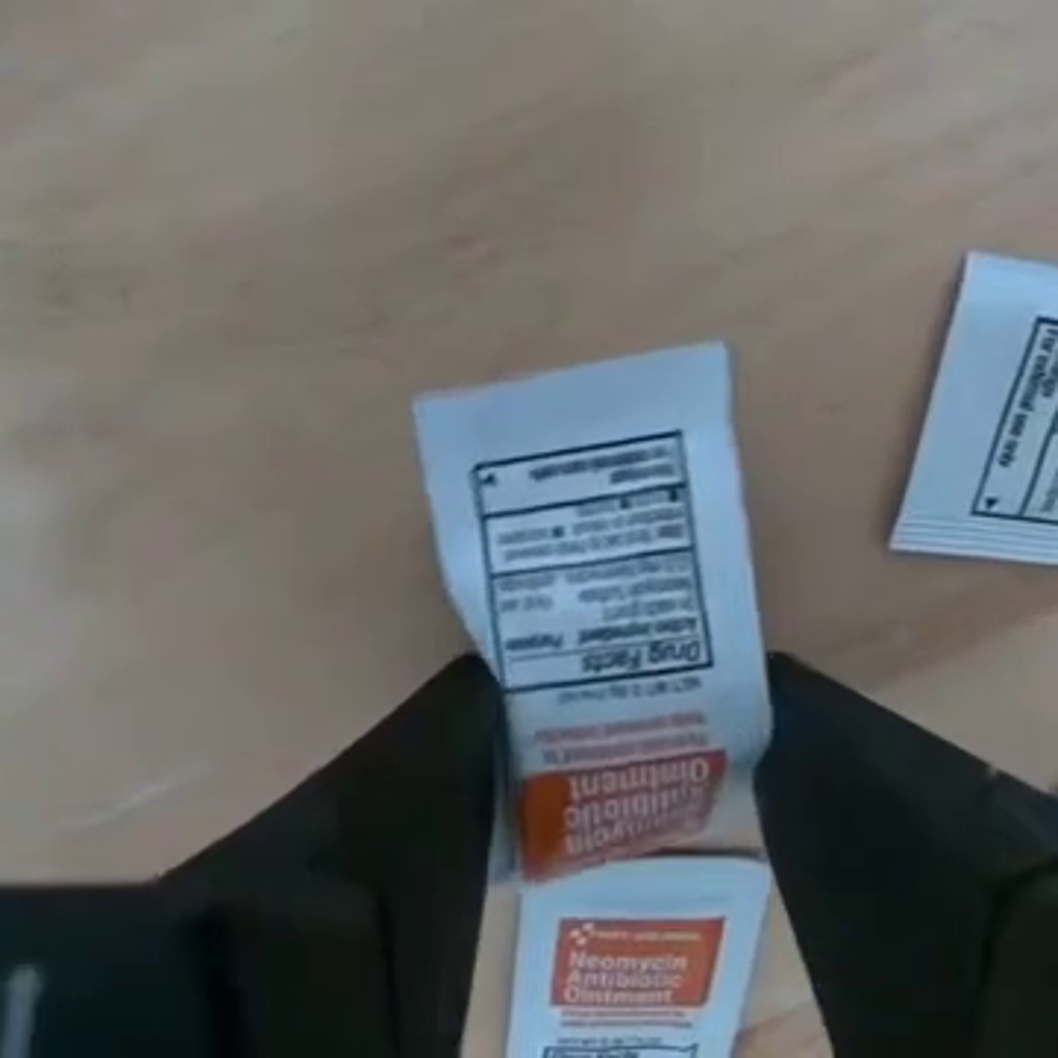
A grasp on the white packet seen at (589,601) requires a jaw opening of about 3 centimetres.
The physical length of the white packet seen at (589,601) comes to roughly 5 centimetres.
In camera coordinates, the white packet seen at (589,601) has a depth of 10 centimetres.
